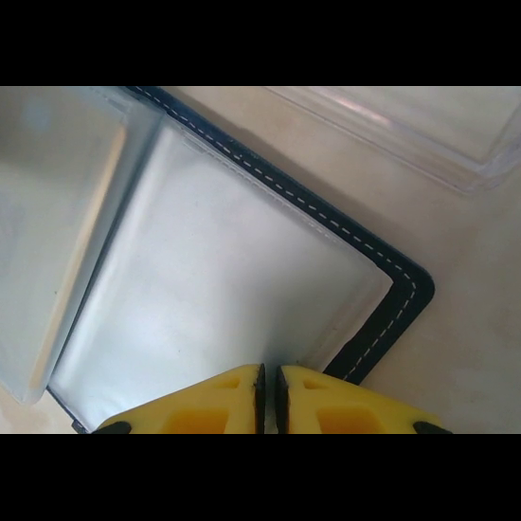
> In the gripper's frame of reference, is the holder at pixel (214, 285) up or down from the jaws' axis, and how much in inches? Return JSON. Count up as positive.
{"up_in": 0.8}
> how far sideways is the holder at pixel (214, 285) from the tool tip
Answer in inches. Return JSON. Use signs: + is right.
{"right_in": -0.6}
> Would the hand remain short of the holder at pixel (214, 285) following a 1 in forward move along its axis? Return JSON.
{"value": false}
